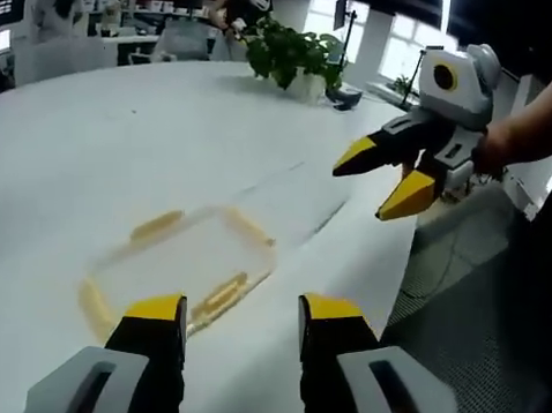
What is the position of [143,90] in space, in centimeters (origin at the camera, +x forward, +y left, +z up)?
(56.4, 37.3, 32.5)

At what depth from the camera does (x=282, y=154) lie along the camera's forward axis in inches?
17.97

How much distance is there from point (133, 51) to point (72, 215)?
10.263 feet

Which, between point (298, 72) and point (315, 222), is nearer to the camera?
point (315, 222)

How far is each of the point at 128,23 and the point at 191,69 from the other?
407.4cm

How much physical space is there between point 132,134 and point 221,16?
4.403 ft

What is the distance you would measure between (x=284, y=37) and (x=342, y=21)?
5.493 feet

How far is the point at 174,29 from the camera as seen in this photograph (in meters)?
1.884

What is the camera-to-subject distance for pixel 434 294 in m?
0.254

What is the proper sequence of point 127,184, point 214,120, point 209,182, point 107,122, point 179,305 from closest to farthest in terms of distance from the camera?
point 179,305
point 127,184
point 209,182
point 107,122
point 214,120

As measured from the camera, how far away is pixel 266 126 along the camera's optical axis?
545 millimetres

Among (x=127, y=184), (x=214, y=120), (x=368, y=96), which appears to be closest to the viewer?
(x=127, y=184)

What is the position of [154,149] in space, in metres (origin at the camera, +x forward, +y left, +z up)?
(0.355, 0.197, 0.090)

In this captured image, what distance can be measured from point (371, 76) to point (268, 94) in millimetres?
5194

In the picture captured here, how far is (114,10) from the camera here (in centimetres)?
270.8

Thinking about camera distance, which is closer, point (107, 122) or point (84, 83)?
point (107, 122)

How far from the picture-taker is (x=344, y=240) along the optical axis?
0.316m

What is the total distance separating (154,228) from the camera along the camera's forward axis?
210 mm

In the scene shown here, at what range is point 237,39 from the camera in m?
1.227

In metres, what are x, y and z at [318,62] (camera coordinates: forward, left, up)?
(0.731, -0.156, 0.488)

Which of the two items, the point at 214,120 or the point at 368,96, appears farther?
the point at 368,96

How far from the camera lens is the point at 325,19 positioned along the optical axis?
14.239 ft

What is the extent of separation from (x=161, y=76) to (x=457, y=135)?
0.891 meters
